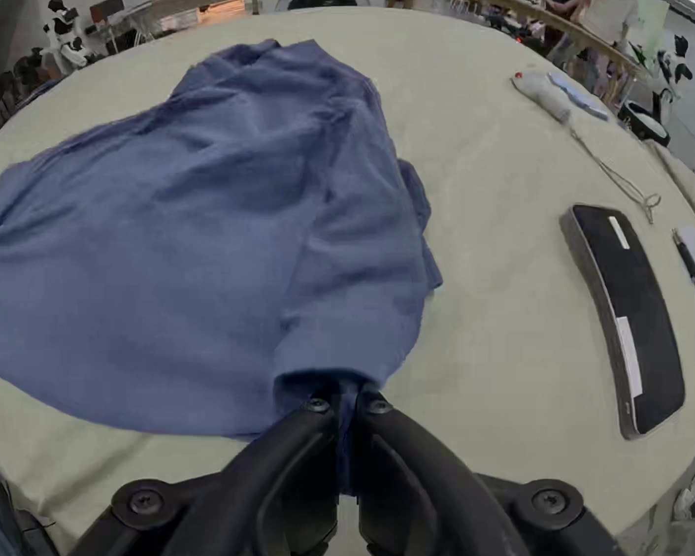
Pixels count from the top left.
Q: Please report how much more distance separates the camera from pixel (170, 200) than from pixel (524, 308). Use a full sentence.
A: Depth-wise, pixel (170, 200) exceeds pixel (524, 308) by 1.0 inches.
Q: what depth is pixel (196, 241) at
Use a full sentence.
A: From where the picture was taken, pixel (196, 241) is about 5.7 inches away.
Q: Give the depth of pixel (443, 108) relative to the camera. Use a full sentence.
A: The z-distance from the camera to pixel (443, 108) is 9.0 inches.
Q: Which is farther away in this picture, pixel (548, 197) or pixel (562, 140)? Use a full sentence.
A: Out of pixel (548, 197) and pixel (562, 140), the one further from the camera is pixel (562, 140).
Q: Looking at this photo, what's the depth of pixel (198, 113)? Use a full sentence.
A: Pixel (198, 113) sits 7.7 inches from the camera.
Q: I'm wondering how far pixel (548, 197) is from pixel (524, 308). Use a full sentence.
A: The estimated distance from pixel (548, 197) to pixel (524, 308) is 4.2 inches.
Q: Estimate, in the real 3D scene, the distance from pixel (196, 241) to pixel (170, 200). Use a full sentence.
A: The Euclidean distance from pixel (196, 241) to pixel (170, 200) measures 1.7 inches.
